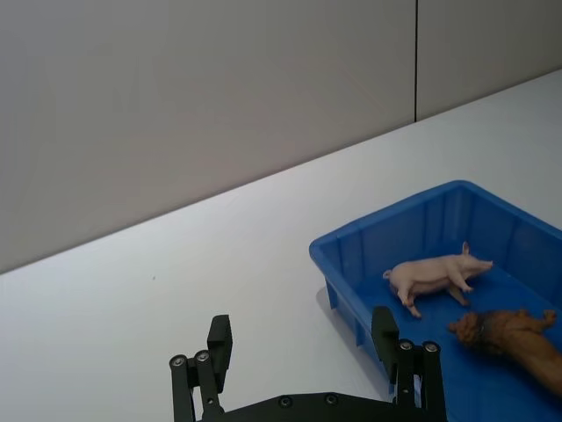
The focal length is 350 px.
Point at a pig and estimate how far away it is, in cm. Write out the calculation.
Position in the image: (413, 279)
Opposite edges: (397, 296), (492, 265)
Size in pixels = √((492 - 397)² + (296 - 265)²) = 100 px
Physical size ≈ 9.3 cm
Distance from the camera = focal length · physical size / size in pixels = 350 · 9.3 / 100 = 32.6 cm
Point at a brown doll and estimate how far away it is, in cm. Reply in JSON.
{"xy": [510, 333], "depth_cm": 24.6}
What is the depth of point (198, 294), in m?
0.381
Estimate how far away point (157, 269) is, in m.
0.425
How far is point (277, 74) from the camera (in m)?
0.500
